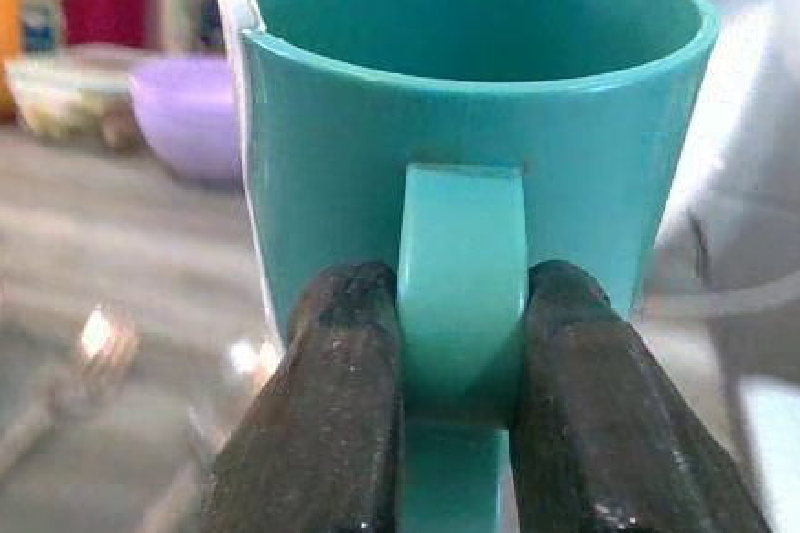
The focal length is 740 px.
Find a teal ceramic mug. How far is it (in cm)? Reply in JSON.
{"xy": [465, 103], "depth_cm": 9.2}
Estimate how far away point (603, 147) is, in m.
0.10
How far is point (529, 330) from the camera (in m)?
0.08
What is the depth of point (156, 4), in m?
0.79
